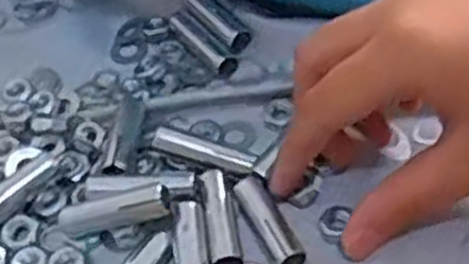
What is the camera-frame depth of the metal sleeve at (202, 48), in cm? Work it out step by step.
Opposite edges: (169, 17), (232, 74)
Real size across the line of sight ≈ 3.7 cm
Apparent size = √((232 − 169)² + (74 − 17)²) = 85 px
Focal length ≈ 820 px
Distance = focal length × real size / apparent size = 820 × 3.7 / 85 = 35.7 cm
